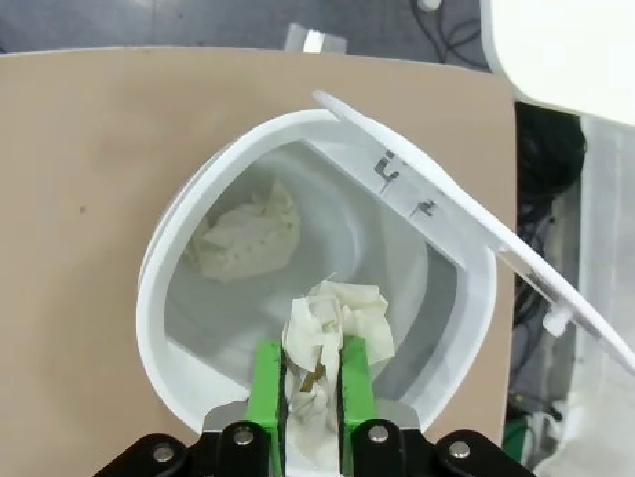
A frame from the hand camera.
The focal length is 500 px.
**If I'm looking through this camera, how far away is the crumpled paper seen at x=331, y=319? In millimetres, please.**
approx. 137 mm

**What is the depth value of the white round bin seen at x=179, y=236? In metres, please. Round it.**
approx. 0.16 m

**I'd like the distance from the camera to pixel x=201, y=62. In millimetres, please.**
approx. 283 mm

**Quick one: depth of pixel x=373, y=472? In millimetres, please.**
approx. 88 mm

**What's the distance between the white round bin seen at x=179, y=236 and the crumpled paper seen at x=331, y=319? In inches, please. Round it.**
approx. 2 in

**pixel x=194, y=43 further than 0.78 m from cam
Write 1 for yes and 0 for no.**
1

